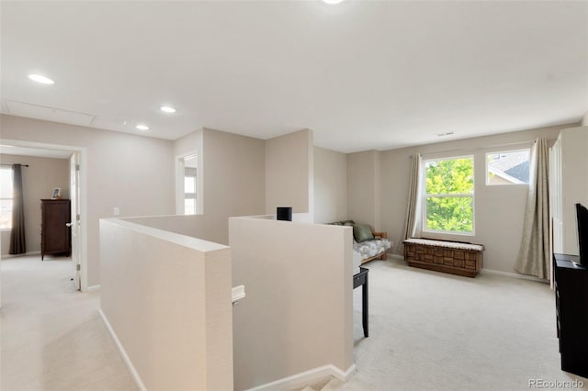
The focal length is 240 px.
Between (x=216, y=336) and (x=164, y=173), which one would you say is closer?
(x=216, y=336)

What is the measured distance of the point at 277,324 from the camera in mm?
2467

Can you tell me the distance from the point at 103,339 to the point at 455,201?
19.6ft

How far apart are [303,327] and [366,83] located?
239cm

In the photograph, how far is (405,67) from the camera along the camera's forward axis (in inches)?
82.4

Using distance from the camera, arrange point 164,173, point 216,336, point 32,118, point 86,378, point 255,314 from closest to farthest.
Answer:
point 216,336 < point 86,378 < point 255,314 < point 32,118 < point 164,173

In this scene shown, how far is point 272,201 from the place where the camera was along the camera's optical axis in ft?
14.9

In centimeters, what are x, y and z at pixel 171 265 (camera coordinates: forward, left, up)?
(125, 63, -36)

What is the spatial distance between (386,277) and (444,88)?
321cm

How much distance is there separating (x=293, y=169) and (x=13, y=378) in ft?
11.9

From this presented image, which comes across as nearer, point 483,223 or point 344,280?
point 344,280

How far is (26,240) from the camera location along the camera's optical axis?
580 centimetres

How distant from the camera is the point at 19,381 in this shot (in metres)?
1.86

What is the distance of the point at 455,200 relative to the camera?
198 inches

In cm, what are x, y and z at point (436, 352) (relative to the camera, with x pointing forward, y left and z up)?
(227, -133, -147)

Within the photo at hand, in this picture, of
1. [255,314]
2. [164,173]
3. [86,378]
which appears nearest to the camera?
[86,378]

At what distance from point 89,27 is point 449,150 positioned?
5.63 meters

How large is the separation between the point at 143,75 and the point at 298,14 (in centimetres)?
157

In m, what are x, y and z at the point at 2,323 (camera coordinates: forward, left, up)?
(2.66, 3.18, -1.40)

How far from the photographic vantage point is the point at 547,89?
100 inches

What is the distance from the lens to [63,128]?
3535 mm

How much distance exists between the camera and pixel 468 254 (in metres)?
4.29

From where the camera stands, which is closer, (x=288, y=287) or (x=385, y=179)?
(x=288, y=287)
